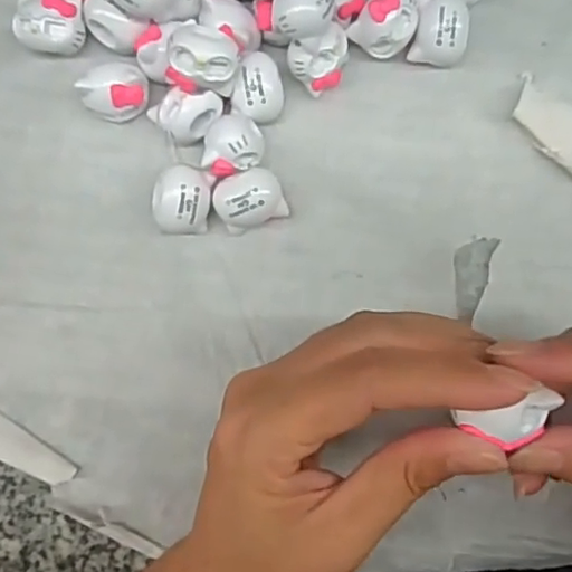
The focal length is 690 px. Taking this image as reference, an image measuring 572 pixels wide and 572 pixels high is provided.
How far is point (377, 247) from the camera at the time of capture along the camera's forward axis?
264 millimetres

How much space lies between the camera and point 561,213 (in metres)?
0.27

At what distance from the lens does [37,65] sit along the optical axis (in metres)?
0.27

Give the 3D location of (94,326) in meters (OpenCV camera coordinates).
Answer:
(-0.072, 0.015, 0.264)

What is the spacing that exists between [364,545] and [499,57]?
7.74 inches

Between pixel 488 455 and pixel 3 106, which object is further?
pixel 3 106

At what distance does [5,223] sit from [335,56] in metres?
0.14

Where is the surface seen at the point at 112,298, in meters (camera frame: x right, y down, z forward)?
(-0.066, 0.005, 0.265)

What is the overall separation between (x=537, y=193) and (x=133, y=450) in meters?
0.18

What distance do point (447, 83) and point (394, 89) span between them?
22 millimetres

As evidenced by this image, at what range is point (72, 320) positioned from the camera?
26.4cm

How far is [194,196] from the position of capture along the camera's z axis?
0.25 meters

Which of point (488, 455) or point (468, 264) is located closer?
point (488, 455)

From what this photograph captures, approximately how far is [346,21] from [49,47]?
0.369ft

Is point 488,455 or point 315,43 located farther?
point 315,43

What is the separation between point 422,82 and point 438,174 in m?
0.04

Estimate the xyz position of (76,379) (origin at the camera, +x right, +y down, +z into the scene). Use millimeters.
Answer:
(-79, 35, 262)

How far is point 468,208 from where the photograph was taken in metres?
0.27

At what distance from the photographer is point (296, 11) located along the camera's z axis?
23.8 centimetres

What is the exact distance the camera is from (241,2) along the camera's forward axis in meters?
0.26

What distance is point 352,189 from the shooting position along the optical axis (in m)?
0.27
